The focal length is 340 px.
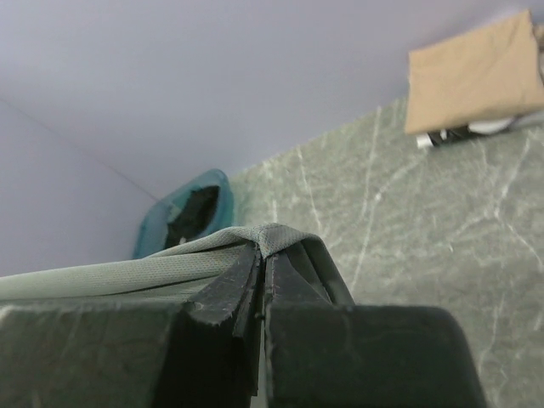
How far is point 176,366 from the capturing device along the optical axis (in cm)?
3.5

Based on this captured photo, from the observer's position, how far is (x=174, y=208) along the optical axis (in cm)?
109.6

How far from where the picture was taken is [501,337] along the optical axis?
0.45m

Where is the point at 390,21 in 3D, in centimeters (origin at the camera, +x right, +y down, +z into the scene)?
(22.6, -36.7, 67.1)

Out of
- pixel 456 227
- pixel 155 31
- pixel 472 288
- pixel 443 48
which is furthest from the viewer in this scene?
pixel 155 31

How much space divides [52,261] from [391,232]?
0.84 m

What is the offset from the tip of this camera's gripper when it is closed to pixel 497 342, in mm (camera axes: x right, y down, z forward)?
(303, 173, 300)

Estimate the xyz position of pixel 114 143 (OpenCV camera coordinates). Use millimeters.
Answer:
(-494, -178, 994)

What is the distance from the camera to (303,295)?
0.08 meters

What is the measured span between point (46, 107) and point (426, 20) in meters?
0.96

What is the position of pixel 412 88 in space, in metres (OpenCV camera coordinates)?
(0.276, -0.235, 0.686)

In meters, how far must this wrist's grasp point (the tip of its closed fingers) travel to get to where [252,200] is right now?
0.80

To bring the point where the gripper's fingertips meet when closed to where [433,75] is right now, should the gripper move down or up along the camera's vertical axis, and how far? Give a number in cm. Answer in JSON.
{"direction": "up", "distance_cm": 27.4}

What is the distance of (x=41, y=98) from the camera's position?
87.3 cm

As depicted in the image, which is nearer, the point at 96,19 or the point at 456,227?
the point at 456,227

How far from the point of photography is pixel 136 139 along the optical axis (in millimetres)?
978

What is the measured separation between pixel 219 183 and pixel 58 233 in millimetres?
456

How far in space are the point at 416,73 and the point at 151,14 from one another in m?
0.56

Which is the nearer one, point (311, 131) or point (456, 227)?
point (456, 227)

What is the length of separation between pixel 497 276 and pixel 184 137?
2.675 feet

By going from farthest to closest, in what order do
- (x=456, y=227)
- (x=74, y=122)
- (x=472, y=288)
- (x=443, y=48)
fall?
1. (x=74, y=122)
2. (x=443, y=48)
3. (x=456, y=227)
4. (x=472, y=288)

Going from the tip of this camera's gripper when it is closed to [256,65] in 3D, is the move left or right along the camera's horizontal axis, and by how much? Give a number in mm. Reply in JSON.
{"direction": "left", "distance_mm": 48}

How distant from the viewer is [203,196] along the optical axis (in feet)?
3.33

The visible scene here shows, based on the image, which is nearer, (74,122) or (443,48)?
(443,48)

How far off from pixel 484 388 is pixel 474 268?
168mm

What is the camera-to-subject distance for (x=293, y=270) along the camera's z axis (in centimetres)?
10.1

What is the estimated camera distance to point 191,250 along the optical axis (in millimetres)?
170
